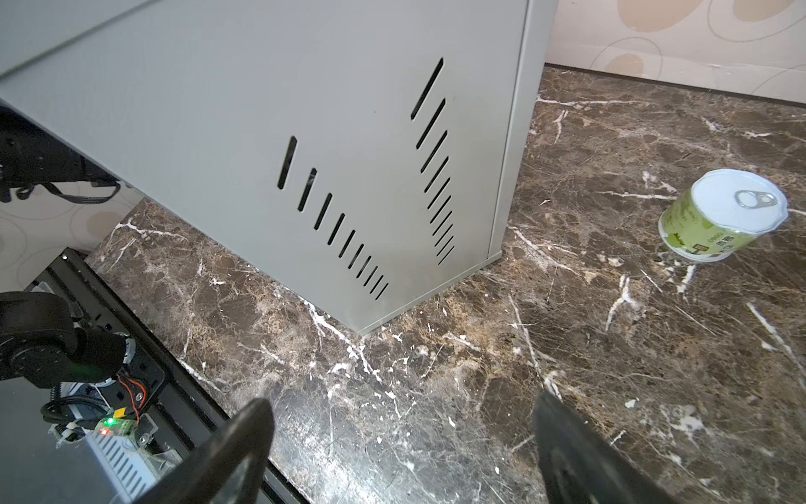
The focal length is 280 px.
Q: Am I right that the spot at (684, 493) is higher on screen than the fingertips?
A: No.
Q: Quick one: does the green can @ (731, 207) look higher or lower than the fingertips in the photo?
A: In the photo, the green can @ (731, 207) appears higher than the fingertips.
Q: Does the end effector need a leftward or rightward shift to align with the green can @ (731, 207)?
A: I'm going with right.
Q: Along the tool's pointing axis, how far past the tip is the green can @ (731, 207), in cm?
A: 21 cm along the approach axis.
